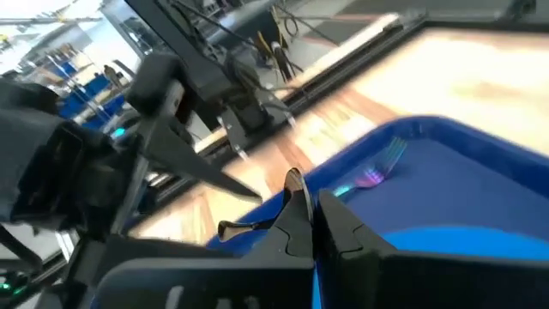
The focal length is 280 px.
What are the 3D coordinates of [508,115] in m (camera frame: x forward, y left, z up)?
(0.293, -0.247, 0.044)

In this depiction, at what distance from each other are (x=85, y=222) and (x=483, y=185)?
0.311m

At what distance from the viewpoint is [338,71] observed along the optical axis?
0.552 meters

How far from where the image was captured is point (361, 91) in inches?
18.86

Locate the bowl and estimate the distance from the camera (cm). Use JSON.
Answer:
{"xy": [472, 242], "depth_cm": 19.7}

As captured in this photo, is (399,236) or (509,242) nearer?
(509,242)

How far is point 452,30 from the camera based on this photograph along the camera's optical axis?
0.477m

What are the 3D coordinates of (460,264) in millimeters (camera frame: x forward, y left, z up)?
(34, -22, -13)

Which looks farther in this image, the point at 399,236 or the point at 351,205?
the point at 351,205

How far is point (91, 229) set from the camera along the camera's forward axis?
0.517 ft

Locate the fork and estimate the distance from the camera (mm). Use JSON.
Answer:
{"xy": [377, 167], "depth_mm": 324}

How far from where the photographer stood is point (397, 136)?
1.117 feet

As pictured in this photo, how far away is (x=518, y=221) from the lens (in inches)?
8.38

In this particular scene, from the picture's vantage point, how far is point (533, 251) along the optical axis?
17.5 centimetres

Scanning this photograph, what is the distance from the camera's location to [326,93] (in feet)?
1.733

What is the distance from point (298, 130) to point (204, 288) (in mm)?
462

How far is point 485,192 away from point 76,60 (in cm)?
435.7

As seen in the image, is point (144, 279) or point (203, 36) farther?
point (203, 36)
